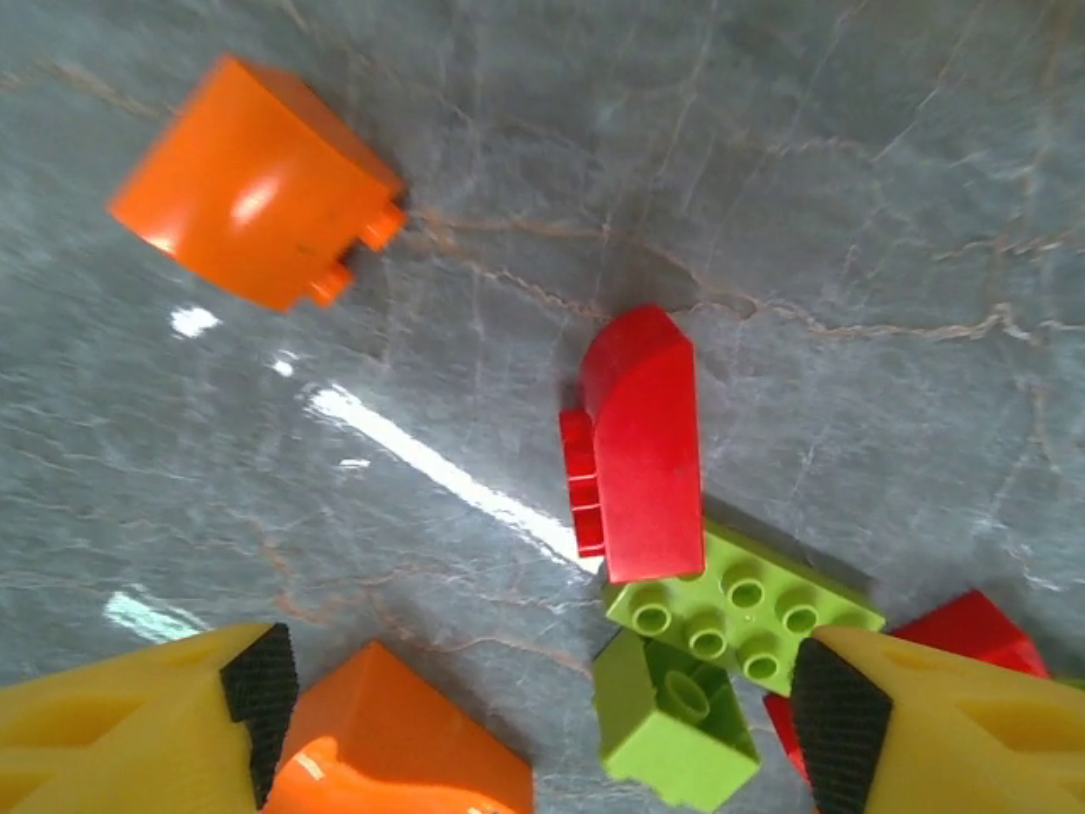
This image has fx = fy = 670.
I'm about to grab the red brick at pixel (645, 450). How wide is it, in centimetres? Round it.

3 centimetres.

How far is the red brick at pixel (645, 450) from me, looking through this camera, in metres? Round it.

0.12 metres.

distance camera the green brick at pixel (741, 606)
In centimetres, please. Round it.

16 centimetres.

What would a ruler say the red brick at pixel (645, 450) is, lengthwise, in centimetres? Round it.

5 centimetres.

